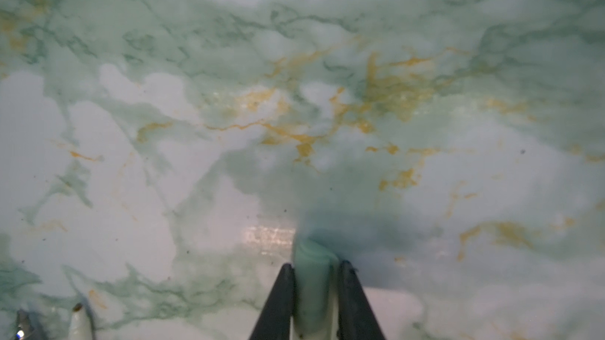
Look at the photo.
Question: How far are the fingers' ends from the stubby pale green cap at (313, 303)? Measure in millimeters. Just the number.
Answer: 10

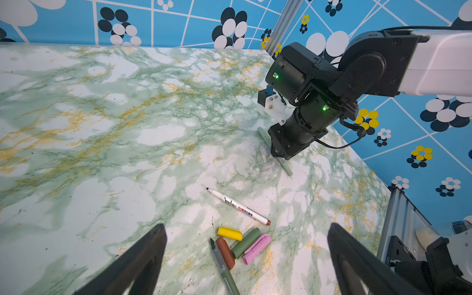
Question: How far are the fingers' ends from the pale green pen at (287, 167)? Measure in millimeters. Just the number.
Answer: 323

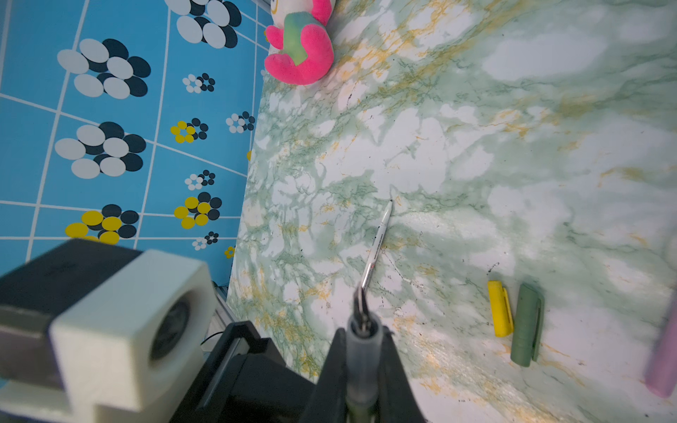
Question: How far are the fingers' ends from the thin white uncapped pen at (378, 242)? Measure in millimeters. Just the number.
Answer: 195

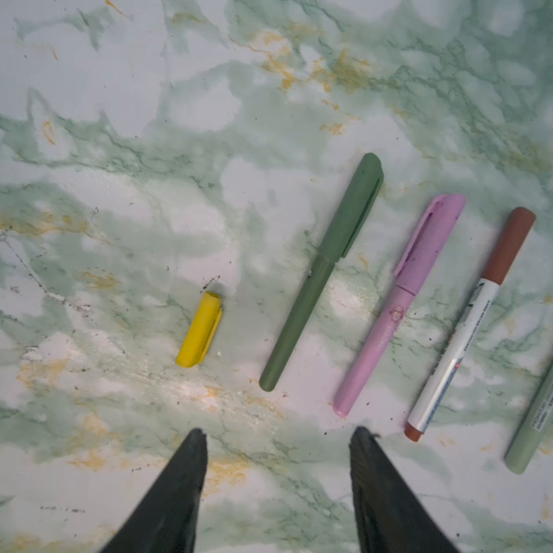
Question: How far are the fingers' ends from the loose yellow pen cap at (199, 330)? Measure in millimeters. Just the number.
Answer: 91

